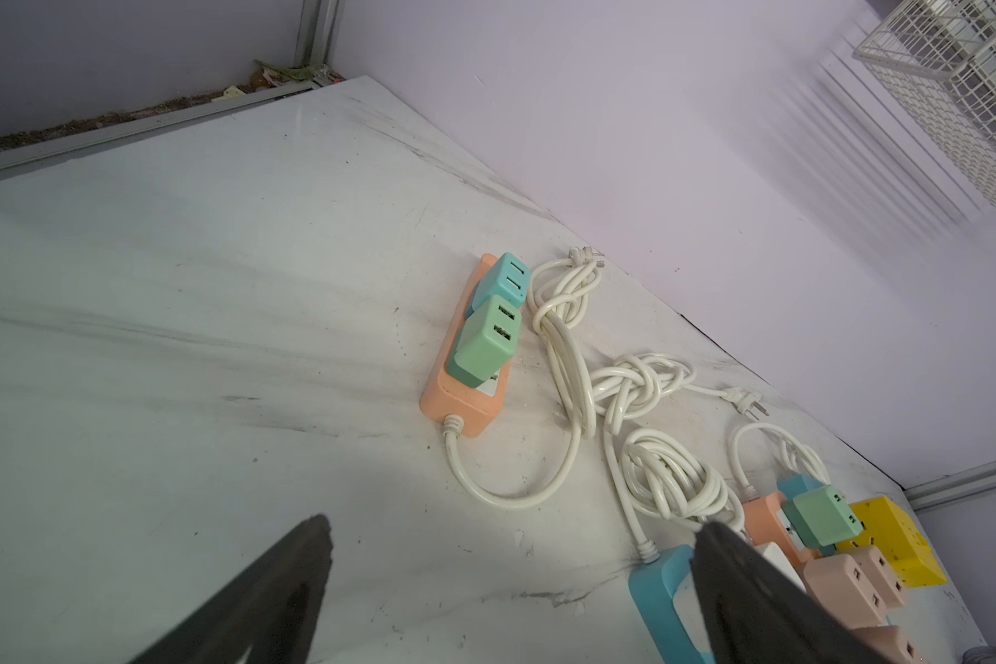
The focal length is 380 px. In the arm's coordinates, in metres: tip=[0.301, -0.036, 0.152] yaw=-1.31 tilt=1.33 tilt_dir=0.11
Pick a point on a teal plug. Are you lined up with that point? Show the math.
Teal plug: at (505, 282)
Where the gripper would land, going straight down: (361, 639)
Error right in the picture: about 0.022 m
Error up in the picture: about 0.176 m
Picture right, in the arm's axes = (cos(yaw), sin(yaw)) = (cos(-1.31), sin(-1.31)) = (0.258, -0.966)
Picture up, in the arm's axes = (-sin(yaw), cos(yaw)) = (0.966, 0.258)
Move = error right * picture right + error up * picture up = 0.022 * (0.258, -0.966) + 0.176 * (0.966, 0.258) = (0.176, 0.024) m
Target = tip + move = (0.301, -0.036) + (0.176, 0.024) = (0.477, -0.012) m
Distance to move = sqrt(0.176^2 + 0.024^2) = 0.178 m
Lined up (within 0.02 m)? 0.178 >= 0.02, so no
